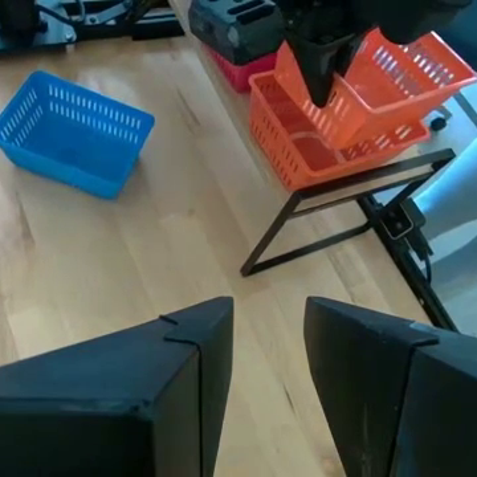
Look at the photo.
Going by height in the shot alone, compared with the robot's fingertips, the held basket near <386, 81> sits higher.
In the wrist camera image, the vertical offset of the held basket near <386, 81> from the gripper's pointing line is 64 mm up.
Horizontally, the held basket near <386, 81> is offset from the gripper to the right.
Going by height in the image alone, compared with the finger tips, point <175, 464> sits lower.
